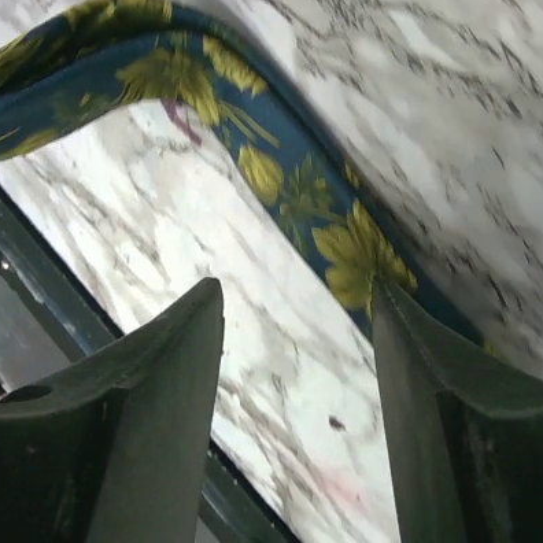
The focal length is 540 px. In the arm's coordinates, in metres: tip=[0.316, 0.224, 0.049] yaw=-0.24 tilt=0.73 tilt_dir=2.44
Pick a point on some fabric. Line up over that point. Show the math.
Fabric: at (119, 50)
Where the gripper would land: (342, 250)
Offset right in the picture ≈ -0.060 m
Offset up in the picture ≈ 0.056 m
Picture right, in the arm's axes = (cos(yaw), sin(yaw)) = (cos(-0.24), sin(-0.24)) = (0.971, -0.238)
Picture up, in the arm's axes = (-sin(yaw), cos(yaw)) = (0.238, 0.971)
Move = offset right * picture right + offset up * picture up = -0.060 * (0.971, -0.238) + 0.056 * (0.238, 0.971) = (-0.045, 0.069) m
Goal = tip + move = (0.316, 0.224) + (-0.045, 0.069) = (0.271, 0.293) m
Distance to move = sqrt((-0.045)^2 + 0.069^2) = 0.082 m
Lined up to begin with (within 0.02 m)? 0.082 >= 0.02, so no
